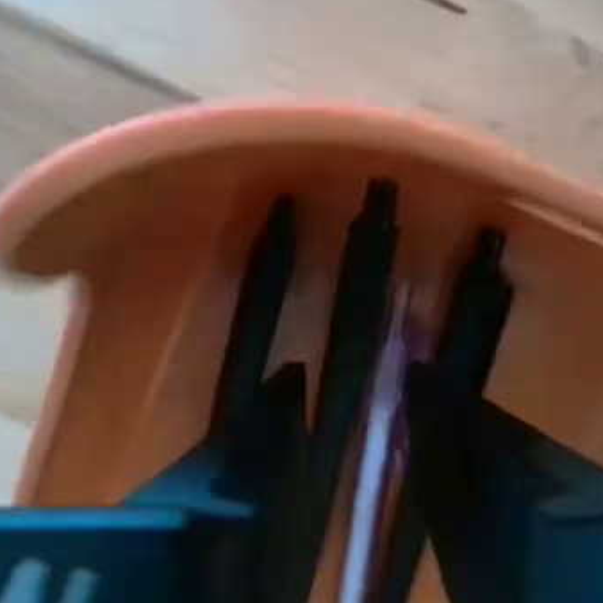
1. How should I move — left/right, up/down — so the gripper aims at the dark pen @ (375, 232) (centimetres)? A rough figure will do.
Right by 0 cm, up by 2 cm.
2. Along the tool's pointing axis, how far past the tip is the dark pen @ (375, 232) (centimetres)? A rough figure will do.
Approximately 2 cm.
